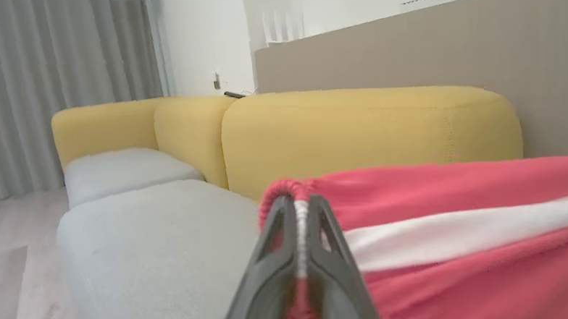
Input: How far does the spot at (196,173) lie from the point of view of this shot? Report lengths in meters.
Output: From where the picture was taken, the spot at (196,173) is about 1.750 m away.
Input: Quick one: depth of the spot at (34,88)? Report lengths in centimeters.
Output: In this image, the depth of the spot at (34,88) is roughly 295.3 cm.
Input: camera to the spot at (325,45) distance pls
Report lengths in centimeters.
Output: Seen from the camera, the spot at (325,45) lies at a depth of 136.6 cm.
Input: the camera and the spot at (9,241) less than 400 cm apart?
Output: Yes
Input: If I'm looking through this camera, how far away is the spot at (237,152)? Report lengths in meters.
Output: The spot at (237,152) is at a depth of 1.469 m.
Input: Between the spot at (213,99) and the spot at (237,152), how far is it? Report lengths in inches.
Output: Straight-line distance, the spot at (237,152) to the spot at (213,99): 17.4 in.
